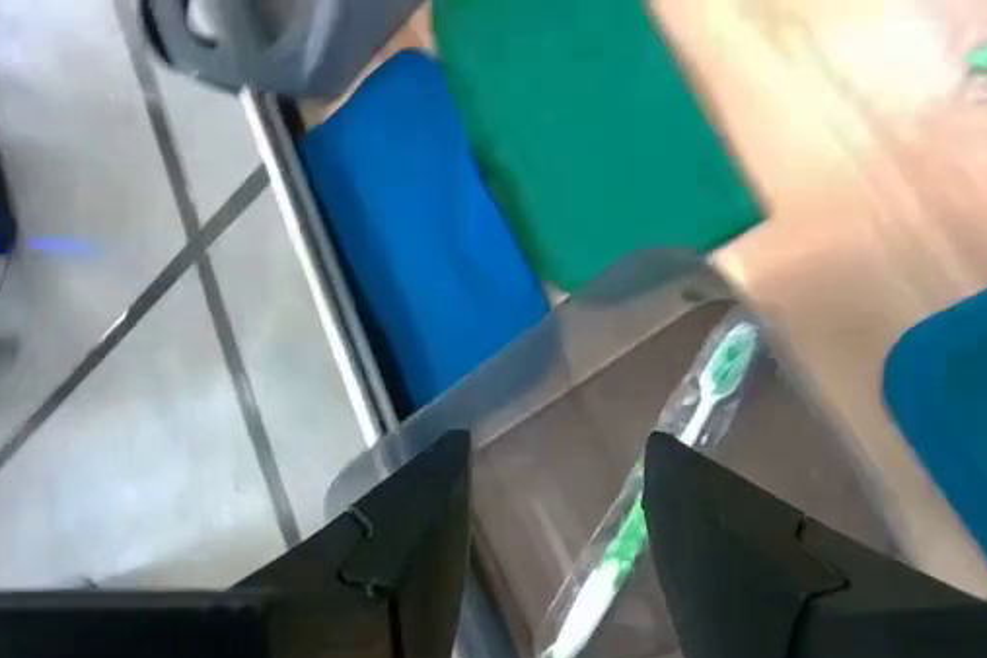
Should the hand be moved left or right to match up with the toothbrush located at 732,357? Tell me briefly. The lateral correction needed for the toothbrush located at 732,357 is to the right.
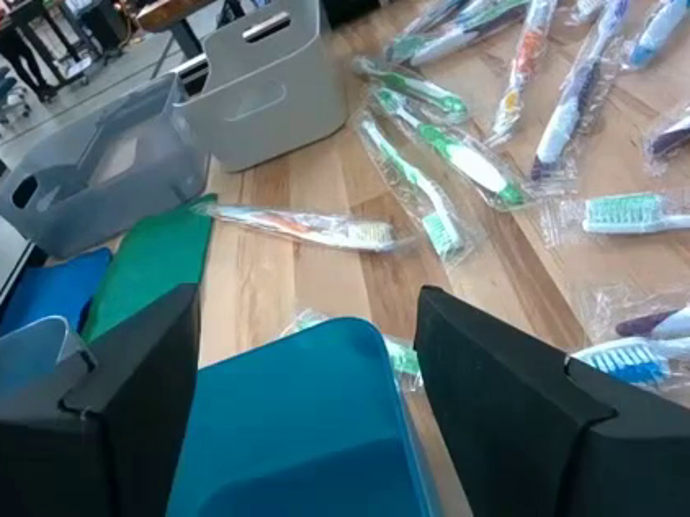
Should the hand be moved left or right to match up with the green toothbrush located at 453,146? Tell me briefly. The lateral correction needed for the green toothbrush located at 453,146 is to the right.
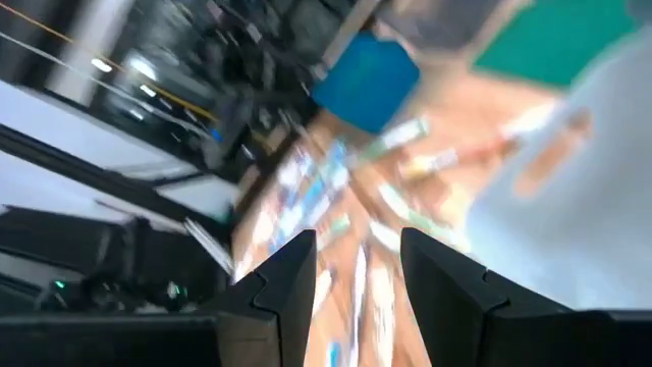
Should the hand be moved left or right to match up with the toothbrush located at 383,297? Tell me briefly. The lateral correction needed for the toothbrush located at 383,297 is to the right.
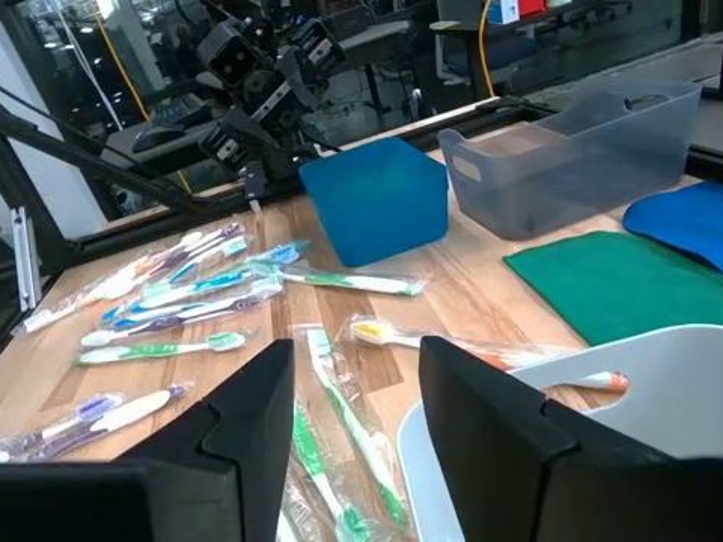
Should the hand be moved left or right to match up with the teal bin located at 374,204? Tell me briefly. The lateral correction needed for the teal bin located at 374,204 is to the right.
